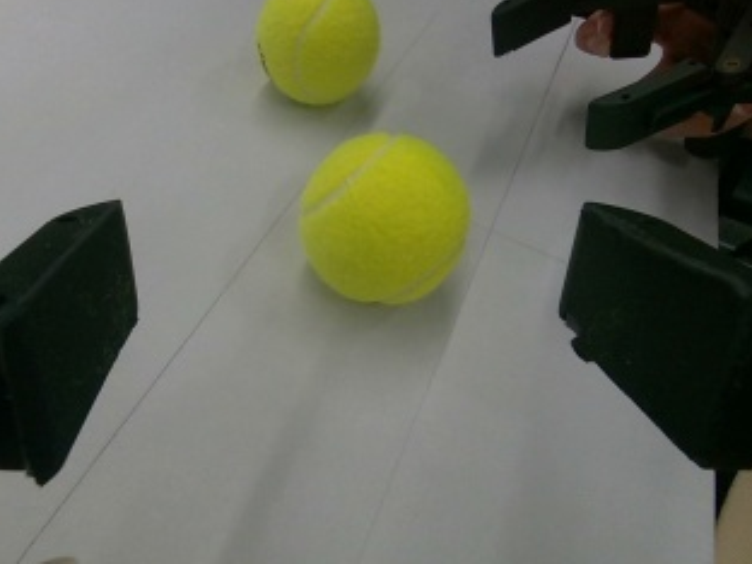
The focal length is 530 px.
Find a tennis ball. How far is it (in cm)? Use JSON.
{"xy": [384, 220], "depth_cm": 17.8}
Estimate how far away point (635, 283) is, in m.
0.076
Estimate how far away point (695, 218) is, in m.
0.280
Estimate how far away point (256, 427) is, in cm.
18.7
